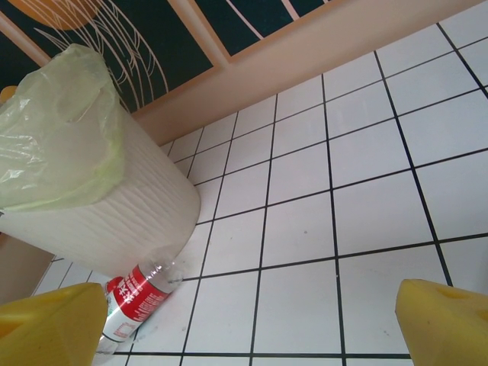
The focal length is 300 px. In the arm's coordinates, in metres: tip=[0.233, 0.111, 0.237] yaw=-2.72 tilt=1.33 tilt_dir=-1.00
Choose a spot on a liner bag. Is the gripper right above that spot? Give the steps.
Liner bag: pixel (61, 146)
Going straight down, the gripper lands: below the picture
Offset right in the picture ≈ -0.216 m
Offset up in the picture ≈ 0.218 m
Picture right, in the arm's axes = (cos(yaw), sin(yaw)) = (cos(-2.72), sin(-2.72)) = (-0.912, -0.409)
Picture up, in the arm's axes = (-sin(yaw), cos(yaw)) = (0.409, -0.912)
Move = offset right × picture right + offset up × picture up = -0.216 × (-0.912, -0.409) + 0.218 × (0.409, -0.912) = (0.286, -0.110) m
New position = tip + move = (0.233, 0.111) + (0.286, -0.110) = (0.519, 0.001) m
Distance to move = √(0.286² + (-0.110)²) = 0.306 m
Lined up (within 0.02 m)? 0.306 ≥ 0.02, so no
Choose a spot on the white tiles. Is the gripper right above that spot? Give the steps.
White tiles: pixel (305, 229)
Going straight down, the gripper lands: below the picture
Offset right in the picture ≈ -0.050 m
Offset up in the picture ≈ 0.201 m
Picture right, in the arm's axes = (cos(yaw), sin(yaw)) = (cos(-2.72), sin(-2.72)) = (-0.912, -0.409)
Picture up, in the arm's axes = (-sin(yaw), cos(yaw)) = (0.409, -0.912)
Move = offset right × picture right + offset up × picture up = -0.050 × (-0.912, -0.409) + 0.201 × (0.409, -0.912) = (0.128, -0.163) m
New position = tip + move = (0.233, 0.111) + (0.128, -0.163) = (0.361, -0.052) m
Distance to move = √(0.128² + (-0.163)²) = 0.207 m
Lined up (within 0.02 m)? 0.207 ≥ 0.02, so no
